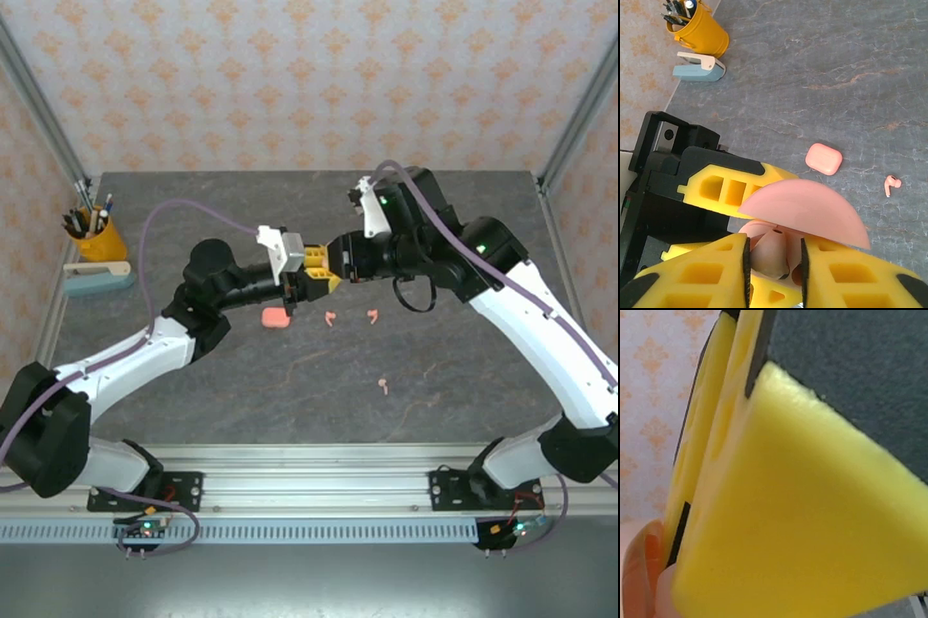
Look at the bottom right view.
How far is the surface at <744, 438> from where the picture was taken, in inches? 1.8
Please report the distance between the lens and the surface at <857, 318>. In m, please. 0.044
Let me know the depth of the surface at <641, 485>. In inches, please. 28.1
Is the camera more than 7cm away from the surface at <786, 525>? nope
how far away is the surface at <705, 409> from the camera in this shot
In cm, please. 9.1
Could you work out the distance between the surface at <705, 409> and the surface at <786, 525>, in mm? 50
